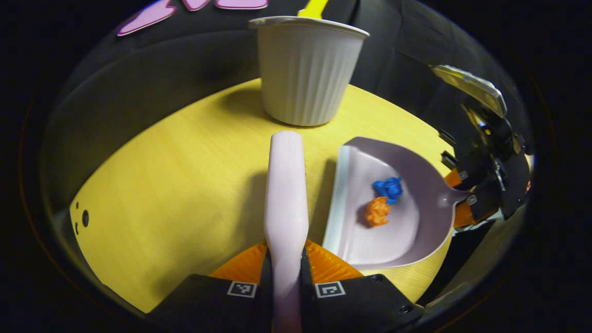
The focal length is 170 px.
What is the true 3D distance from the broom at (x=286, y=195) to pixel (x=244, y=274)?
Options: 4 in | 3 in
3 in
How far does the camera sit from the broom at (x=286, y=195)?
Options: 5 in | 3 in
5 in
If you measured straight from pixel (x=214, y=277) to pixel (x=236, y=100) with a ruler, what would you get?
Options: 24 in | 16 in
16 in
